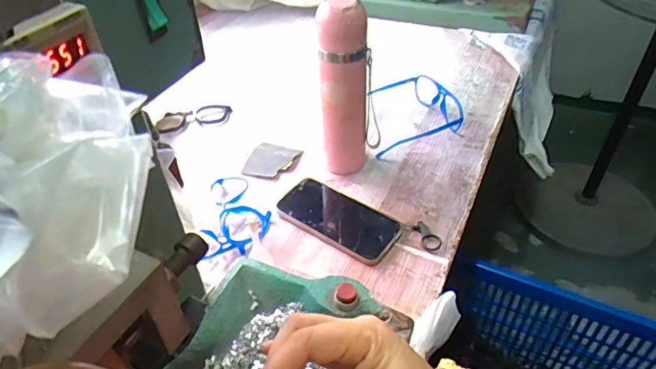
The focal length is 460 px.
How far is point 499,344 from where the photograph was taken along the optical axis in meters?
1.06

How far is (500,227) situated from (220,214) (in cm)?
119.4

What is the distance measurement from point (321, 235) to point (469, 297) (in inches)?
22.76

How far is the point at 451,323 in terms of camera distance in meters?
0.52

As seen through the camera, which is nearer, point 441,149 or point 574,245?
point 441,149

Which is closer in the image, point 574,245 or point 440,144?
point 440,144

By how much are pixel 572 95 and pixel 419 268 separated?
1996 millimetres

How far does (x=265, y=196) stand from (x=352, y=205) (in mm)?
119

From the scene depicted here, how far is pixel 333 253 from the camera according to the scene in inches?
22.21

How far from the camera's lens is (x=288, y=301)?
1.464 feet

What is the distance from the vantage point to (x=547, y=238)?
5.048 feet

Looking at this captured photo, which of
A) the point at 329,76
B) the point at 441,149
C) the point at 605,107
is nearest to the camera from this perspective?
the point at 329,76

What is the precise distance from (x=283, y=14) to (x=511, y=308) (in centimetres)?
85.0

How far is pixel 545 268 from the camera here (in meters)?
1.47

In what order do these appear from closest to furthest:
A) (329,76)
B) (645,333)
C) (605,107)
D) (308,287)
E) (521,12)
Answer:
1. (308,287)
2. (329,76)
3. (645,333)
4. (521,12)
5. (605,107)

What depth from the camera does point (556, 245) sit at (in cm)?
153.1

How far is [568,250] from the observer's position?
1.52 m

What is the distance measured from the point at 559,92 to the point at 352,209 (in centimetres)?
184.2

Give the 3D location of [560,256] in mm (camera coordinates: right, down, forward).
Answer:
(756, 234, 1501)

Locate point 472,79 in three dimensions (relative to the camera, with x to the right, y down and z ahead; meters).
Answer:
(0.273, -0.198, 0.870)

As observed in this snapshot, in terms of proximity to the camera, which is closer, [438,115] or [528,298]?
[438,115]

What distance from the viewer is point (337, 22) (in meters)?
0.53

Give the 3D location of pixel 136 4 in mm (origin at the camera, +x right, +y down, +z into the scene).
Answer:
(-94, -88, 225)
